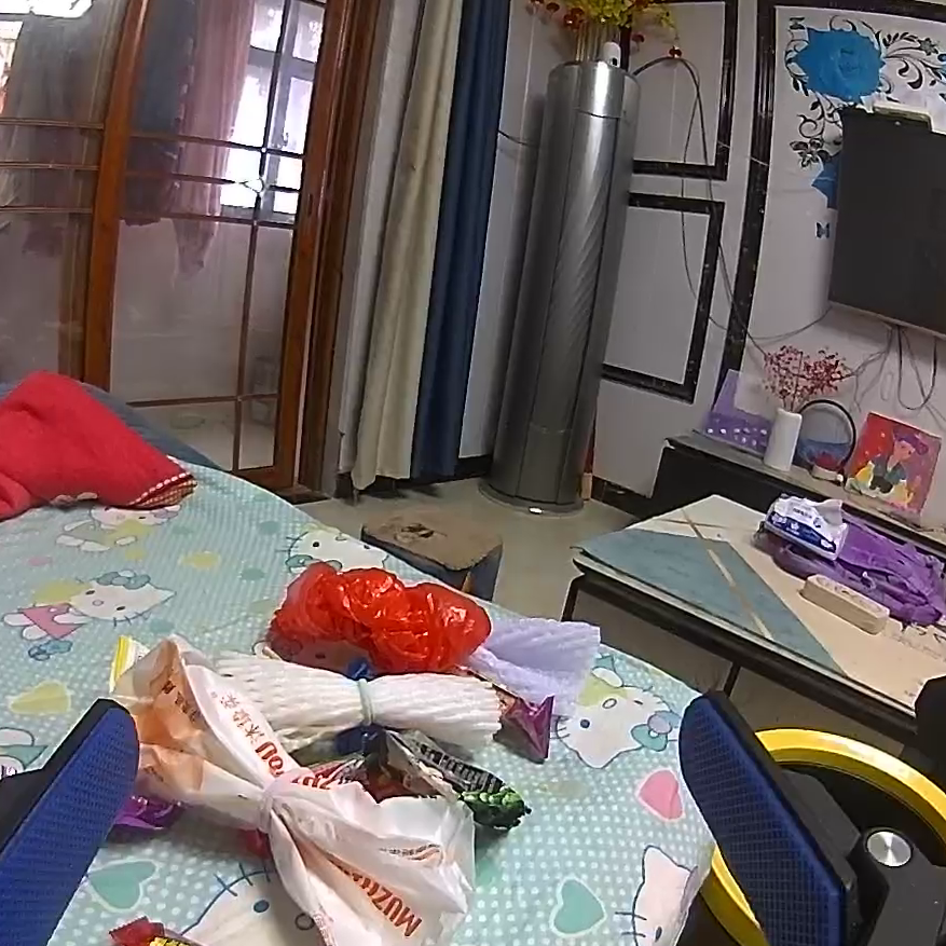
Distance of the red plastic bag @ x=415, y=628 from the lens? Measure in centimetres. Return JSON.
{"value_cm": 36.4}
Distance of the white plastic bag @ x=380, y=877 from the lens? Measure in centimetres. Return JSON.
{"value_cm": 20.8}
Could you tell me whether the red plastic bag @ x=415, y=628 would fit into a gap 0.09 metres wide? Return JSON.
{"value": true}
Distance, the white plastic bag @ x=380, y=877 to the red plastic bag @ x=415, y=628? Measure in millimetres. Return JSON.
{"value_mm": 170}
